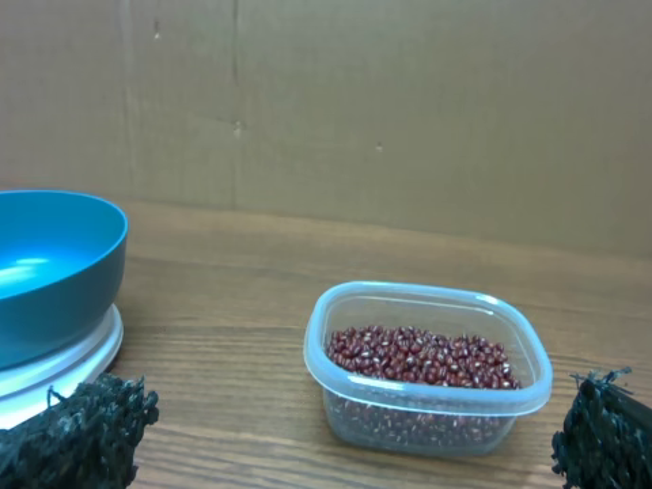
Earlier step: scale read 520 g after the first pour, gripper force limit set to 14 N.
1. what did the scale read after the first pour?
The scale read 520 g after the first pour.
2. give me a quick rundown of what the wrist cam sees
A clear plastic container partly filled with small dark red beans sits on a wooden surface, with a blue bowl on a round white base at the left. Rough dark gripper fingertips show at the lower left and right edges. A plain tan-grey panel fills the background.
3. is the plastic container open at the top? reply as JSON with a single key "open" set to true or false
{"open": true}
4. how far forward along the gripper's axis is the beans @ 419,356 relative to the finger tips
175 millimeters
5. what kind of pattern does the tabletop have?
It has a brown wood-grain pattern with streaky lines.
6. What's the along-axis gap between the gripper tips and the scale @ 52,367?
152 millimeters
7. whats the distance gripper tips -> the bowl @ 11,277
380 millimeters
